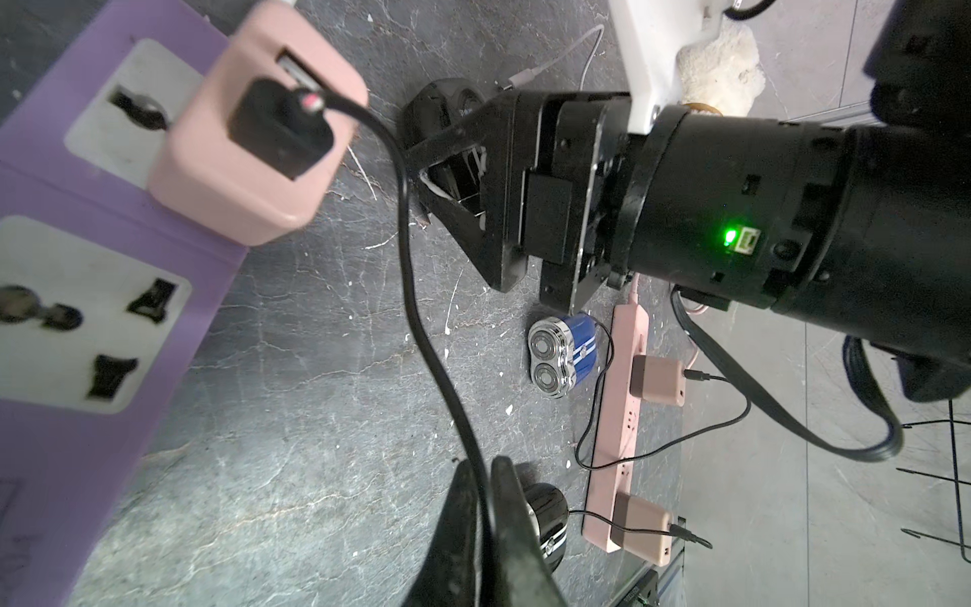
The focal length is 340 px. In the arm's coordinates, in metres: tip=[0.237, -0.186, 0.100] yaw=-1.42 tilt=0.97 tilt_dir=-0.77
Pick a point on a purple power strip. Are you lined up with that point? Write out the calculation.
Purple power strip: pixel (104, 326)
Spot straight below the gripper: (337, 418)
Gap right in the picture ≈ -0.071 m
Gap up in the picture ≈ 0.042 m
Picture right, in the arm's axes = (cos(yaw), sin(yaw)) = (cos(-1.42), sin(-1.42)) = (0.150, -0.989)
Picture up, in the arm's axes = (-sin(yaw), cos(yaw)) = (0.989, 0.150)
Move = gap right × picture right + gap up × picture up = -0.071 × (0.150, -0.989) + 0.042 × (0.989, 0.150) = (0.031, 0.077) m
Target = tip + move = (0.237, -0.186) + (0.031, 0.077) = (0.268, -0.109) m
Distance to move = √(0.031² + 0.077²) = 0.083 m
Lined up (within 0.02 m)? 0.083 ≥ 0.02, so no
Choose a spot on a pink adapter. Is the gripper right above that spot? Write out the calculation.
Pink adapter: pixel (253, 174)
Spot straight below the gripper: (337, 418)
Gap right in the picture ≈ -0.054 m
Gap up in the picture ≈ 0.070 m
Picture right, in the arm's axes = (cos(yaw), sin(yaw)) = (cos(-1.42), sin(-1.42)) = (0.150, -0.989)
Picture up, in the arm's axes = (-sin(yaw), cos(yaw)) = (0.989, 0.150)
Move = gap right × picture right + gap up × picture up = -0.054 × (0.150, -0.989) + 0.070 × (0.989, 0.150) = (0.061, 0.064) m
Target = tip + move = (0.237, -0.186) + (0.061, 0.064) = (0.298, -0.122) m
Distance to move = √(0.061² + 0.064²) = 0.088 m
Lined up (within 0.02 m)? 0.088 ≥ 0.02, so no
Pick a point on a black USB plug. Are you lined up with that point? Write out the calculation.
Black USB plug: pixel (278, 131)
Spot straight below the gripper: (337, 418)
Gap right in the picture ≈ -0.055 m
Gap up in the picture ≈ 0.072 m
Picture right, in the arm's axes = (cos(yaw), sin(yaw)) = (cos(-1.42), sin(-1.42)) = (0.150, -0.989)
Picture up, in the arm's axes = (-sin(yaw), cos(yaw)) = (0.989, 0.150)
Move = gap right × picture right + gap up × picture up = -0.055 × (0.150, -0.989) + 0.072 × (0.989, 0.150) = (0.063, 0.065) m
Target = tip + move = (0.237, -0.186) + (0.063, 0.065) = (0.300, -0.121) m
Distance to move = √(0.063² + 0.065²) = 0.091 m
Lined up (within 0.02 m)? 0.091 ≥ 0.02, so no
